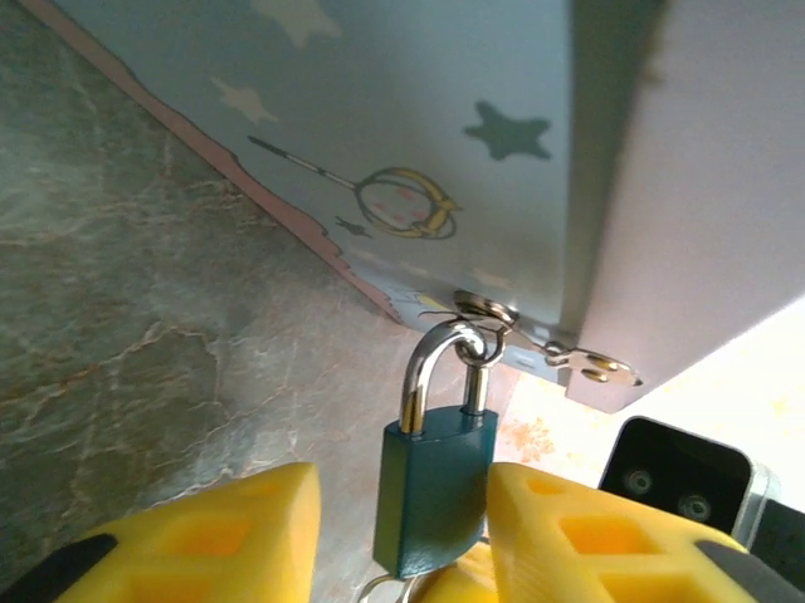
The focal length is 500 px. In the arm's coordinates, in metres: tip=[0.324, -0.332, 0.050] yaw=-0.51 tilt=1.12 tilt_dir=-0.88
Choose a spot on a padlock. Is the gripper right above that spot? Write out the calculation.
Padlock: at (437, 449)
Where the gripper would land: (402, 485)
Gap right in the picture ≈ 0.004 m
Gap up in the picture ≈ 0.013 m
Picture right, in the arm's axes = (cos(yaw), sin(yaw)) = (cos(-0.51), sin(-0.51)) = (0.873, -0.488)
Picture up, in the arm's axes = (-sin(yaw), cos(yaw)) = (0.488, 0.873)
Move = gap right × picture right + gap up × picture up = 0.004 × (0.873, -0.488) + 0.013 × (0.488, 0.873) = (0.010, 0.009) m
Target = tip + move = (0.324, -0.332) + (0.010, 0.009) = (0.334, -0.323) m
Distance to move = √(0.010² + 0.009²) = 0.013 m
Lined up (within 0.02 m)? 0.013 < 0.02, so yes
